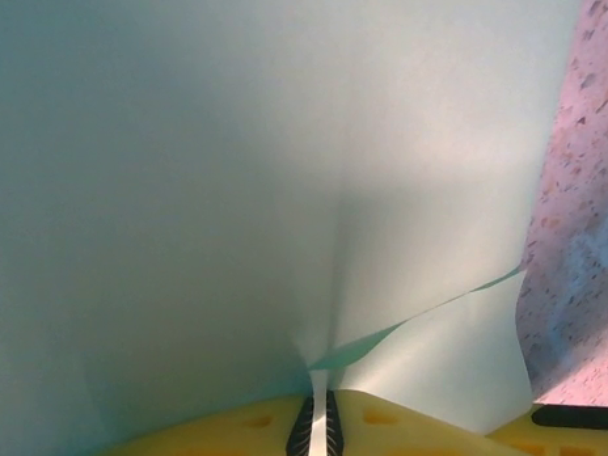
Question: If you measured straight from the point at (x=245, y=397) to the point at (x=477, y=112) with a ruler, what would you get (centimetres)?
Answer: 5.7

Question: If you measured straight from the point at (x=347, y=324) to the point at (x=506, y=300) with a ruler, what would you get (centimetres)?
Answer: 4.6

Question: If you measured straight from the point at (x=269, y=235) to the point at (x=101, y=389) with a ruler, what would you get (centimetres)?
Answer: 2.9

